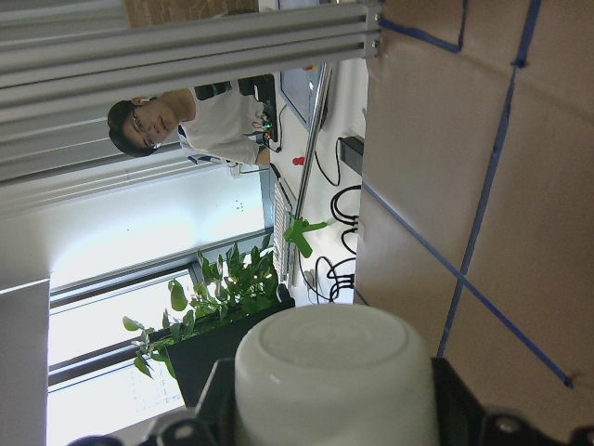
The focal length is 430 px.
Question: Can you tell if the spot at (413, 242) is more than 140 centimeters away from the camera? Write 1 for yes and 0 for no.
Answer: 0

Question: Can you see whether the spot at (509, 288) or the spot at (219, 398) is farther from the camera? Reply in plain English.
Answer: The spot at (509, 288).

Question: Tell me how far into the scene the spot at (370, 146) sits, measured from the camera. Reply in plain English.
Answer: Maybe 64.1 centimeters.

